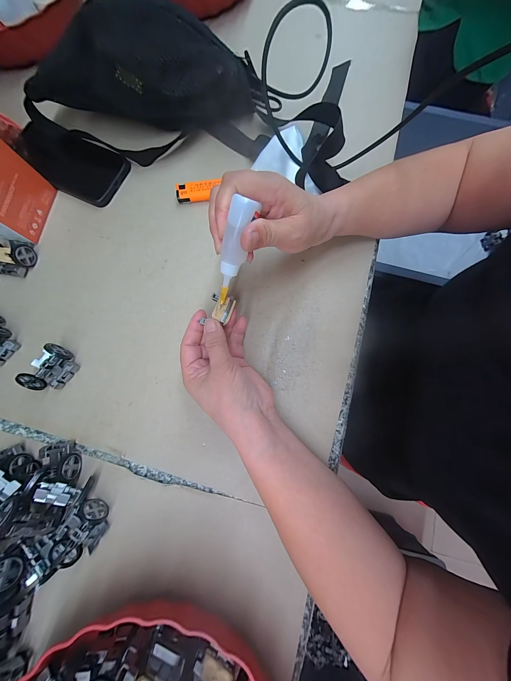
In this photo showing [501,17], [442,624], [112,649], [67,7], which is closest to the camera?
[442,624]

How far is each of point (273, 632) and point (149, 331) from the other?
332 millimetres

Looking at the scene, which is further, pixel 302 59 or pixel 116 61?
pixel 302 59

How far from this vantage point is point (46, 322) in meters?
0.277

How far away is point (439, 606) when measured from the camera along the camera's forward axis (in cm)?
15.0

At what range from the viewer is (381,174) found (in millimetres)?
246

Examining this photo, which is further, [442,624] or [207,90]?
[207,90]

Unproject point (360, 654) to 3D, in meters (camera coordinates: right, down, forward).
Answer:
(0.080, 0.239, 0.172)

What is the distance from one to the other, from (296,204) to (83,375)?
293 mm

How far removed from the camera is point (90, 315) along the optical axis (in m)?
0.280

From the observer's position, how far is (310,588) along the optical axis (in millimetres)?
186

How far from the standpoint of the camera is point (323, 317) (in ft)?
0.887

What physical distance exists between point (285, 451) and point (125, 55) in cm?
44.9

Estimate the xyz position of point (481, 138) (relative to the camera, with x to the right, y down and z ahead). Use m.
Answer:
(0.243, -0.218, 0.242)

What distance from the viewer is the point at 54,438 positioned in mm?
254

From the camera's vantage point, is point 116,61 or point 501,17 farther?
point 501,17

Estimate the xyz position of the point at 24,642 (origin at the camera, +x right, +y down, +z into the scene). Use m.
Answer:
(-0.227, 0.296, 0.221)

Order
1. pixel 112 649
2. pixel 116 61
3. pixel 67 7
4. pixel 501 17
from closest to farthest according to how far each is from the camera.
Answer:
pixel 112 649 → pixel 116 61 → pixel 67 7 → pixel 501 17

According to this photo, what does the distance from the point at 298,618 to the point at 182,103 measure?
1.938 ft

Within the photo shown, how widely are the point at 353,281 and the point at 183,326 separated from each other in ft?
0.709

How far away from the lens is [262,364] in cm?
26.0

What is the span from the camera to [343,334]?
10.49 inches

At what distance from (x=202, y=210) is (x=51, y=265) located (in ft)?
0.693
